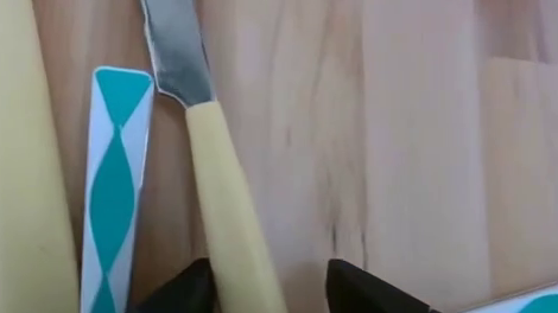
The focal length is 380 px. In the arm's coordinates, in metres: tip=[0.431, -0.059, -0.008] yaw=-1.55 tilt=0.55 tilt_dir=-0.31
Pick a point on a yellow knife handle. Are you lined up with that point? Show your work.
Yellow knife handle: at (235, 256)
Where the gripper would land: (270, 276)
Error right in the image ≈ -0.013 m
Error up in the image ≈ 0.004 m
Image right, in the arm's axes = (cos(yaw), sin(yaw)) = (cos(-1.55), sin(-1.55)) = (0.021, -1.000)
Image up, in the arm's axes = (-sin(yaw), cos(yaw)) = (1.000, 0.021)
Move = error right * image right + error up * image up = -0.013 * (0.021, -1.000) + 0.004 * (1.000, 0.021) = (0.004, 0.013) m
Target = tip + move = (0.431, -0.059) + (0.004, 0.013) = (0.435, -0.046) m
Distance to move = sqrt(0.004^2 + 0.013^2) = 0.014 m
Lined up (within 0.02 m)? 0.014 < 0.02, so yes
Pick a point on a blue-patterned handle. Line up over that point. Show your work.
Blue-patterned handle: at (112, 198)
Where the gripper would land: (270, 276)
Error right in the image ≈ -0.044 m
Error up in the image ≈ 0.019 m
Image right, in the arm's axes = (cos(yaw), sin(yaw)) = (cos(-1.55), sin(-1.55)) = (0.021, -1.000)
Image up, in the arm's axes = (-sin(yaw), cos(yaw)) = (1.000, 0.021)
Move = error right * image right + error up * image up = -0.044 * (0.021, -1.000) + 0.019 * (1.000, 0.021) = (0.018, 0.044) m
Target = tip + move = (0.431, -0.059) + (0.018, 0.044) = (0.449, -0.015) m
Distance to move = sqrt(0.018^2 + 0.044^2) = 0.048 m
Lined up before the move (within 0.02 m)? 0.048 >= 0.02, so no
